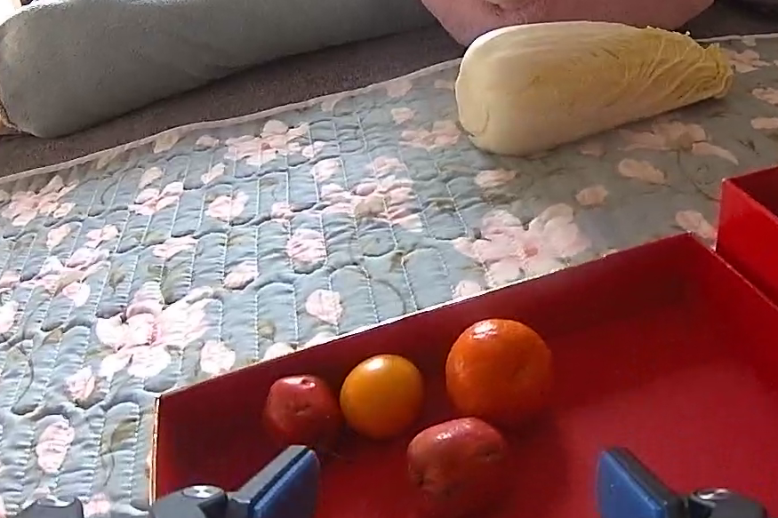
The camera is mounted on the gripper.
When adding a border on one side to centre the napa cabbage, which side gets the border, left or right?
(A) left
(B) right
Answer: (B) right
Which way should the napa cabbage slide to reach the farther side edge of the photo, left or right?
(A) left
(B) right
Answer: (A) left
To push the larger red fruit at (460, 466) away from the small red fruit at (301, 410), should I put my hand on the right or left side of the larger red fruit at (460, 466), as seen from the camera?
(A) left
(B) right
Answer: (A) left
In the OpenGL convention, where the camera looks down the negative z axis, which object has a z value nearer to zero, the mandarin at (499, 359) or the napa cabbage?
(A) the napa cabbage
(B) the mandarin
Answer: (B) the mandarin
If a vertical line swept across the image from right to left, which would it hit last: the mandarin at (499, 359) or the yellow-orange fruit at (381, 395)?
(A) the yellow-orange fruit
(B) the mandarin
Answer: (A) the yellow-orange fruit
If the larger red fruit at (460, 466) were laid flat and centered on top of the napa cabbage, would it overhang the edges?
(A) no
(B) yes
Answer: (A) no
